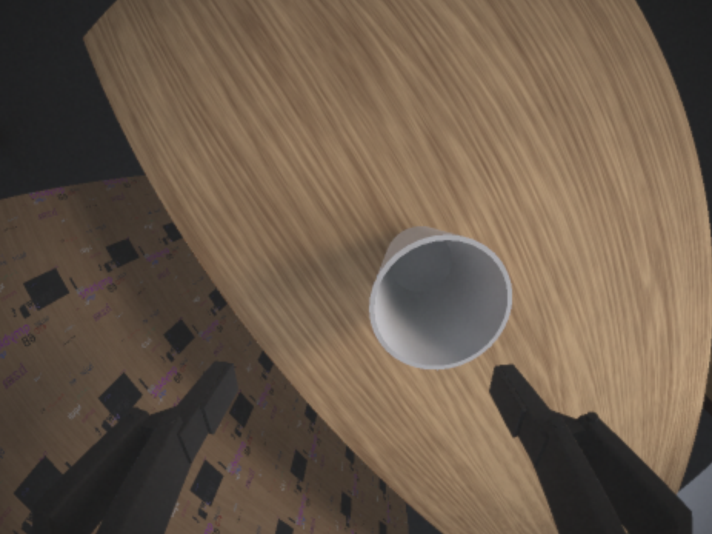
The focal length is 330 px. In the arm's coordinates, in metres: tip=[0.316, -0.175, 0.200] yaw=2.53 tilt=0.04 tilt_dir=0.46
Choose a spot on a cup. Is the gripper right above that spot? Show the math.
Cup: at (439, 299)
Spot straight below the gripper: (368, 266)
Gap right in the picture ≈ 0.058 m
Gap up in the picture ≈ -0.019 m
Picture right, in the arm's axes = (cos(yaw), sin(yaw)) = (cos(2.53), sin(2.53)) = (-0.819, 0.574)
Picture up, in the arm's axes = (-sin(yaw), cos(yaw)) = (-0.574, -0.819)
Move = gap right · picture right + gap up · picture up = 0.058 · (-0.819, 0.574) + (-0.019) · (-0.574, -0.819) = (-0.037, 0.049) m
Goal = tip + move = (0.316, -0.175) + (-0.037, 0.049) = (0.279, -0.126) m
Length of the move = √((-0.037)² + 0.049²) = 0.061 m
Lined up (within 0.02 m)? 0.061 ≥ 0.02, so no
